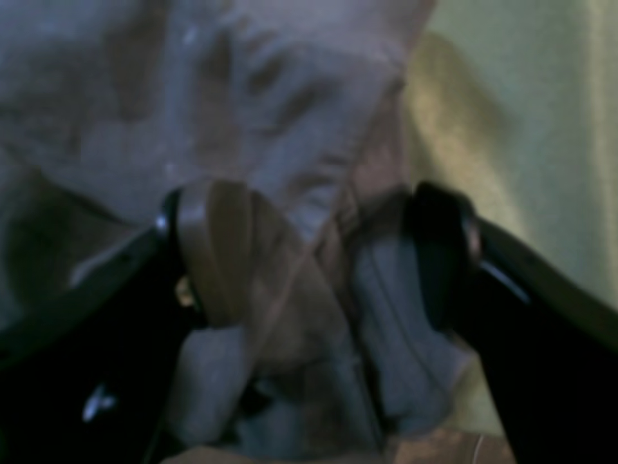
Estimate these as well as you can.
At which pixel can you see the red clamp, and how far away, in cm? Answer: I don't see the red clamp anywhere in the frame.
I'd like to know the distance between the surface at (85, 166) and the surface at (560, 38). I need it in cm. Answer: approx 14.8 cm
How far does the t-shirt near (111, 96) sit from the surface at (406, 237)? I need it in cm. Answer: About 9.1 cm.
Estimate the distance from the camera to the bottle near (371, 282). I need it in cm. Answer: I can't see the bottle here.
